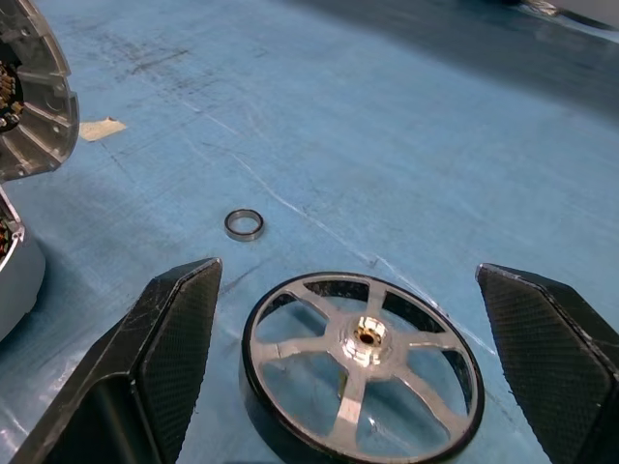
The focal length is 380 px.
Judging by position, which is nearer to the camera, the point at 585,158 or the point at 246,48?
the point at 585,158

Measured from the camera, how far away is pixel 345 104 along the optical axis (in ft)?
0.96

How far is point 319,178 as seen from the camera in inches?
9.05

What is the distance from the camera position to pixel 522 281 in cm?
8.3

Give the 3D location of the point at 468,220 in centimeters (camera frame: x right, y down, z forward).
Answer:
(9.4, -0.7, 21.6)

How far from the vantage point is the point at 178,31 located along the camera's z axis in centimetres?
35.9

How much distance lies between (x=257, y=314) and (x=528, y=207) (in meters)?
0.18

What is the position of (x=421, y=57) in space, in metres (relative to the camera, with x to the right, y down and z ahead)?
(0.114, -0.170, 0.366)

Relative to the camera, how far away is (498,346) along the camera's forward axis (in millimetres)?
92

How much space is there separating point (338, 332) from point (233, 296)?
0.188 feet

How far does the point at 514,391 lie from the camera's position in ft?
0.28

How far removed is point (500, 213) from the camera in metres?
0.22

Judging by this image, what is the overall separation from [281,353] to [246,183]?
0.12 meters

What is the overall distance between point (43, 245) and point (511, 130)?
0.32m

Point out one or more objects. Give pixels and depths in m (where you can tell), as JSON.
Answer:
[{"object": "spoked rotor", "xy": [363, 362], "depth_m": 0.126}, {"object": "small metal ring", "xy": [244, 223]}]

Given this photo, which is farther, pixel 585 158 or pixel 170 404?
pixel 585 158

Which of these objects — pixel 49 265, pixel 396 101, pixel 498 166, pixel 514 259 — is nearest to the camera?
pixel 49 265

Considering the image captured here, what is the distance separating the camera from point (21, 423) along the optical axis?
0.418 ft
